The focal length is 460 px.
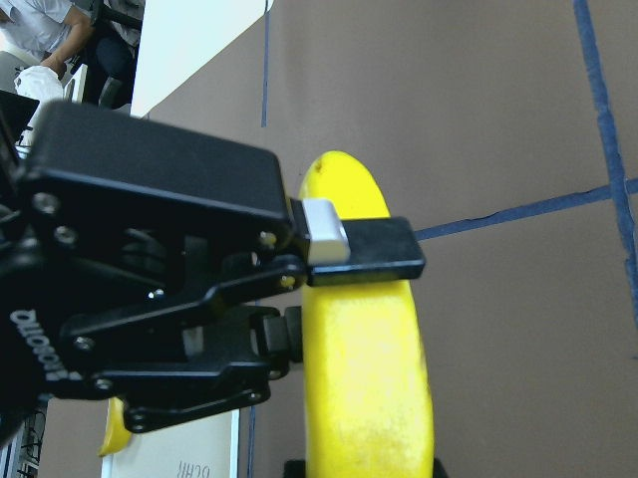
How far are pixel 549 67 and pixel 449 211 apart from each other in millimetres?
136

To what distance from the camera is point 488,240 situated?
369 mm

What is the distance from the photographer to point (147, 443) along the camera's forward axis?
69.6 centimetres

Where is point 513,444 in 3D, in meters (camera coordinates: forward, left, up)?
(0.325, -0.137, -0.147)

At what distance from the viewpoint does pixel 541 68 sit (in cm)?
36.5

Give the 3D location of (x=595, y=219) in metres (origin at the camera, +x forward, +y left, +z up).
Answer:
(0.316, -0.189, 0.012)

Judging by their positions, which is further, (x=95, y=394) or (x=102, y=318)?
(x=95, y=394)

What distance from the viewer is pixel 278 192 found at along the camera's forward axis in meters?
0.127

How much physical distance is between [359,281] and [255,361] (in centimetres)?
5.4

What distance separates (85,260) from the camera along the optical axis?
12.5cm

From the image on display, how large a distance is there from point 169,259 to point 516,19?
1.253 feet

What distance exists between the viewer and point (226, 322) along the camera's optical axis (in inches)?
6.65

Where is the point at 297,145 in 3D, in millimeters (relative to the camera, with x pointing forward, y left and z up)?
(574, 28, 114)

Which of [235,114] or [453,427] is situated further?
[235,114]

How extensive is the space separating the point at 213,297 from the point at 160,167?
0.039 meters

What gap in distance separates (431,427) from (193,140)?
3.97 inches

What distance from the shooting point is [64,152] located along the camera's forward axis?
0.108 m

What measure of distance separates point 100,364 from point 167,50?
1.112 m

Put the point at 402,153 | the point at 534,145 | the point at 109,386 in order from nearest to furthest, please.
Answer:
the point at 109,386 < the point at 534,145 < the point at 402,153

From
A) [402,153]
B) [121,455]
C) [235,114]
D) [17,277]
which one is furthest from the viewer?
[121,455]

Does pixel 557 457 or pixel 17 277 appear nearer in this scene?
pixel 17 277

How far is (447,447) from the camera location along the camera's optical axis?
0.360 m

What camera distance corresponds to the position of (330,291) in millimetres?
139
